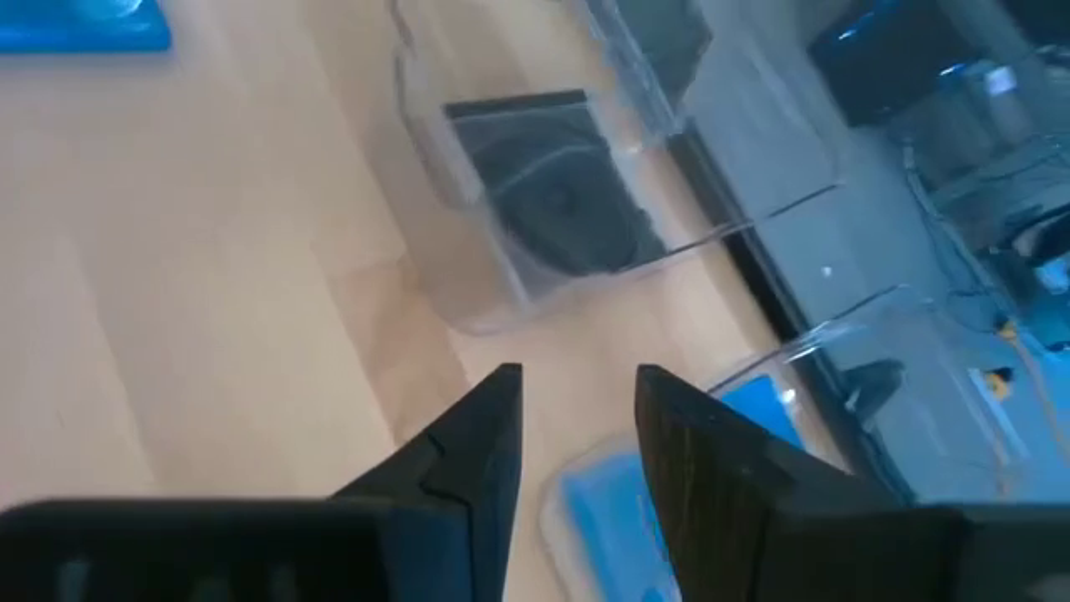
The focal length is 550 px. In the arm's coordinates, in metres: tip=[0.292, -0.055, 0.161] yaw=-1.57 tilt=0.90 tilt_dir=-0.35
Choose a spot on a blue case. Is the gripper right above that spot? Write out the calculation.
Blue case: pixel (97, 34)
Where the gripper would land: (414, 493)
Error right in the picture ~ -0.178 m
Error up in the picture ~ 0.199 m
Picture right, in the arm's axes = (cos(yaw), sin(yaw)) = (cos(-1.57), sin(-1.57)) = (0.001, -1.000)
Picture up, in the arm's axes = (-sin(yaw), cos(yaw)) = (1.000, 0.001)
Move = error right * picture right + error up * picture up = -0.178 * (0.001, -1.000) + 0.199 * (1.000, 0.001) = (0.199, 0.178) m
Goal = tip + move = (0.292, -0.055) + (0.199, 0.178) = (0.491, 0.123) m
Distance to move = sqrt(0.199**2 + 0.178**2) = 0.267 m
Lined up (within 0.02 m)? 0.267 >= 0.02, so no
